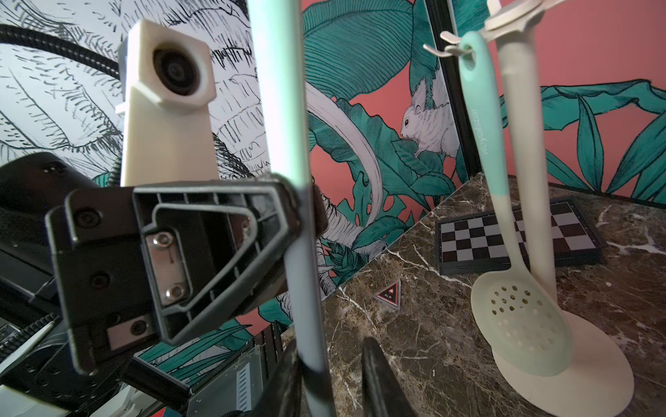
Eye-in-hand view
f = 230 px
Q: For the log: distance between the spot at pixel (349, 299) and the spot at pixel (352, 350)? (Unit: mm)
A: 116 millimeters.
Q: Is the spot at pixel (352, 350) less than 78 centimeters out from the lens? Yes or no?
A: Yes.
